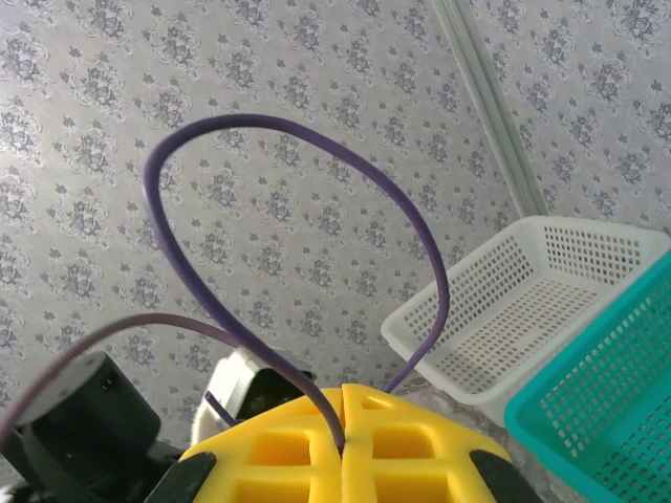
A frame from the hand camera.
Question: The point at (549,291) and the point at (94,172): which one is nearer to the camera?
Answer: point at (94,172)

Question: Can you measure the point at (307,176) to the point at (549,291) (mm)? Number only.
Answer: 446

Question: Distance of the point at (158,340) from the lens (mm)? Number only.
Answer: 606

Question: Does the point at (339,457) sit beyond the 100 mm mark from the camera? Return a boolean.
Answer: False

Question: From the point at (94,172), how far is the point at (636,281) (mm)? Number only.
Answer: 692

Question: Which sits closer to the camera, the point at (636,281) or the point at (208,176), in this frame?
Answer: point at (636,281)

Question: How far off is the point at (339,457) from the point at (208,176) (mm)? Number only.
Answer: 577

